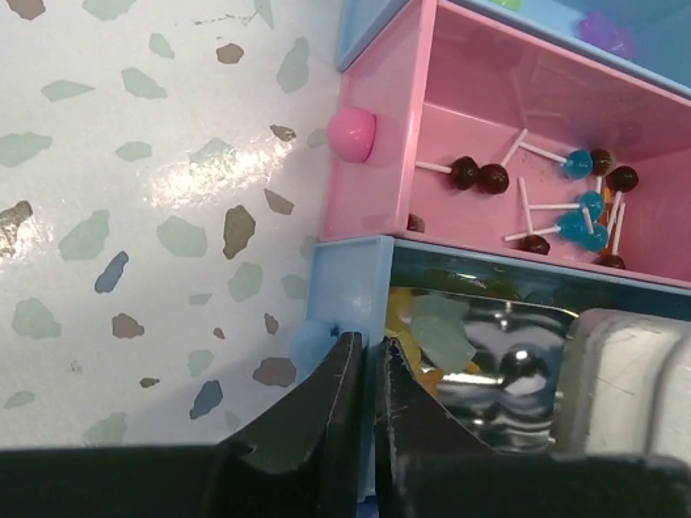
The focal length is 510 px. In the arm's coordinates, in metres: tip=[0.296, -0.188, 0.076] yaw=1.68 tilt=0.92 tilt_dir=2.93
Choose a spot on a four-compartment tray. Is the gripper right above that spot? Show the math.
Four-compartment tray: at (689, 1)
Going straight down, the gripper lands at: (319, 325)
Offset right in the picture ~ 0.175 m
Offset up in the picture ~ 0.154 m
Picture right, in the arm's axes = (cos(yaw), sin(yaw)) = (cos(1.68), sin(1.68)) = (-0.109, 0.994)
Picture up, in the arm's axes = (-sin(yaw), cos(yaw)) = (-0.994, -0.109)
Move = offset right * picture right + offset up * picture up = 0.175 * (-0.109, 0.994) + 0.154 * (-0.994, -0.109) = (-0.172, 0.157) m
Target = tip + move = (0.296, -0.188) + (-0.172, 0.157) = (0.124, -0.031) m
Distance to move = sqrt((-0.172)**2 + 0.157**2) = 0.233 m
Lined up (within 0.02 m)? 0.233 >= 0.02, so no
